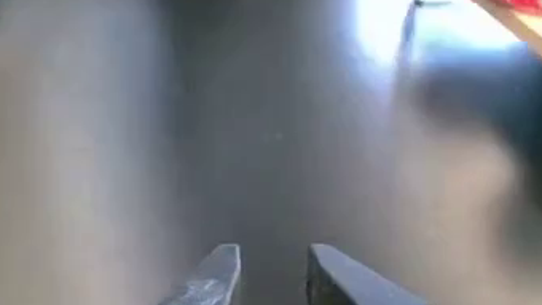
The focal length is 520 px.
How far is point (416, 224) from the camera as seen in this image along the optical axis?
272 mm

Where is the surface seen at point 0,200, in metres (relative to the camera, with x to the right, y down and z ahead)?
(-0.133, 0.023, 0.242)

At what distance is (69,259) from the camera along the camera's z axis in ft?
0.73

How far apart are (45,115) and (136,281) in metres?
0.13

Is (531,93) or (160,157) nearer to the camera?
(160,157)

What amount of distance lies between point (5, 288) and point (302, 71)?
23.5 centimetres

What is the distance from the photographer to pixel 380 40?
16.23 inches

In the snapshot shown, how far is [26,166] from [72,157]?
0.02 metres

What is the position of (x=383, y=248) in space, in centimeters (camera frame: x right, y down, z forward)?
(5.4, 4.7, 25.7)

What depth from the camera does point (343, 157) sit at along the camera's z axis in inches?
11.94

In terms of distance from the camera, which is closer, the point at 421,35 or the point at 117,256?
the point at 117,256

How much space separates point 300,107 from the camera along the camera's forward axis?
33.2 centimetres

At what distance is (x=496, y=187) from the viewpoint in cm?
30.3

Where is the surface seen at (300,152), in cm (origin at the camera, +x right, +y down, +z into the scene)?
(1.6, 0.0, 30.0)

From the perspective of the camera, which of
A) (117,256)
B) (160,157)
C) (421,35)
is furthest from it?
(421,35)

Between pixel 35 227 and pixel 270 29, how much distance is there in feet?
0.79

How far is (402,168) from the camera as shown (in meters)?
0.30

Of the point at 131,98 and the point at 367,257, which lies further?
the point at 131,98

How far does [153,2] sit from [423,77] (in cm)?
21.4

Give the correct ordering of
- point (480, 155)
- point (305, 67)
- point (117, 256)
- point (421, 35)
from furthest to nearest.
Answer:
1. point (421, 35)
2. point (305, 67)
3. point (480, 155)
4. point (117, 256)

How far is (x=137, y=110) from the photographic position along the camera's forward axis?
12.12 inches

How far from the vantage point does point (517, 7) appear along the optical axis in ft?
1.23

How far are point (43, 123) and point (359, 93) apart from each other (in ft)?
0.66
